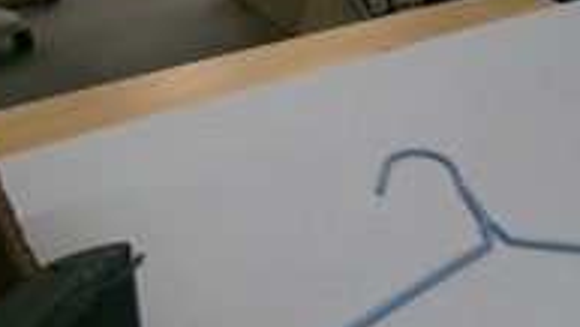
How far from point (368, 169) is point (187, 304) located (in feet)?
0.51

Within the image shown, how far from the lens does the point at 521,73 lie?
1.759 ft

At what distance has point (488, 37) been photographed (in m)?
0.59

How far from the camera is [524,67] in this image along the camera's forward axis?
546 millimetres

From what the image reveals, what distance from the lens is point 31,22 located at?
202.2 centimetres

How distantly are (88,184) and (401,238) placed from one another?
190 mm

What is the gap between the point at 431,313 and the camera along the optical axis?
1.047 ft

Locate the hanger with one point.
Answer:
(404, 298)

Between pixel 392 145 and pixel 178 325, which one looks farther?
pixel 392 145

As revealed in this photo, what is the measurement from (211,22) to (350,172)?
67.51 inches

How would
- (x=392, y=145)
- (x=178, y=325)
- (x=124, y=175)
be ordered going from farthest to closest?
1. (x=392, y=145)
2. (x=124, y=175)
3. (x=178, y=325)

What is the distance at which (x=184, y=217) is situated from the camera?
381mm

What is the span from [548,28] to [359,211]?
1.125ft

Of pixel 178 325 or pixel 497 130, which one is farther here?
pixel 497 130

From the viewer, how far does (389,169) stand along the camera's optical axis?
42.0cm

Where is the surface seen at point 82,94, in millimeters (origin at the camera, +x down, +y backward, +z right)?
(-52, -535, -160)

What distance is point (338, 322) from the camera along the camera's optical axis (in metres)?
0.32

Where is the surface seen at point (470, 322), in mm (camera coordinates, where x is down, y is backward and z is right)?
(79, -314, 90)
